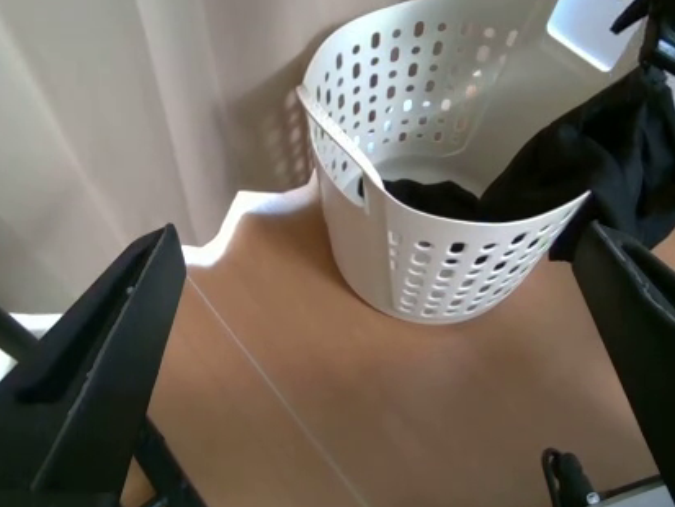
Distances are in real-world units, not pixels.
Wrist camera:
Between the point at column 613, row 49 and the point at column 239, row 7, the distance is 69 cm.
In camera coordinates, the point at column 613, row 49 has a depth of 95 cm.
In the depth comparison of the point at column 291, row 260 and the point at column 203, row 130, the closer one is the point at column 203, row 130.
The point at column 505, row 251 appears at a camera distance of 58 cm.
